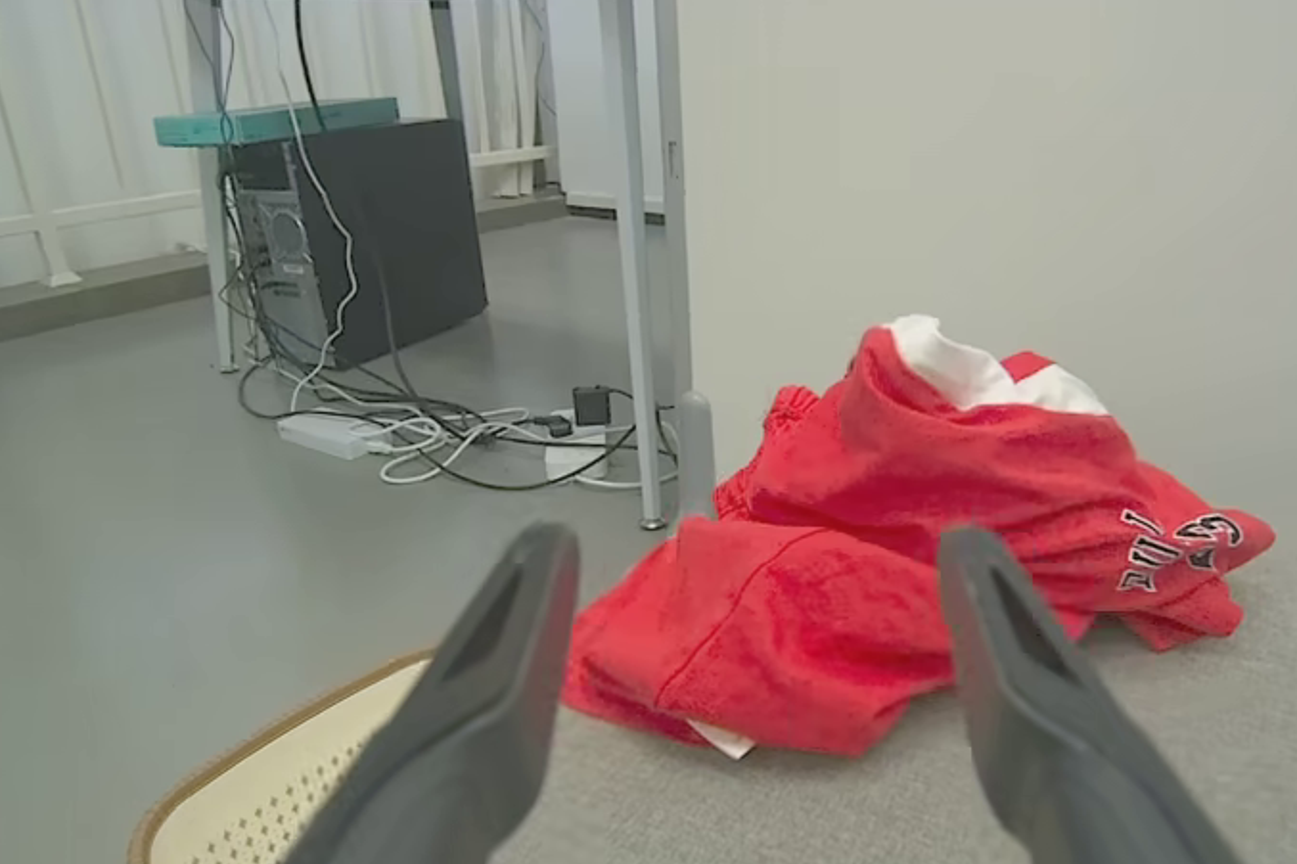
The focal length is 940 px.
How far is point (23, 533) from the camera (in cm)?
134.6
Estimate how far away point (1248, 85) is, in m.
0.68
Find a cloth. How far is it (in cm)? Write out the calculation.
Position in the image: (765, 638)
Endpoints: (843, 379), (942, 686)
Span in pixels = √((942 - 843)² + (686 - 379)²) = 323 px
Actual span ≈ 11.3 cm
Distance = focal length · actual span / span in pixels = 940 · 11.3 / 323 = 32.9 cm
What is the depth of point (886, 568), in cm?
31.8
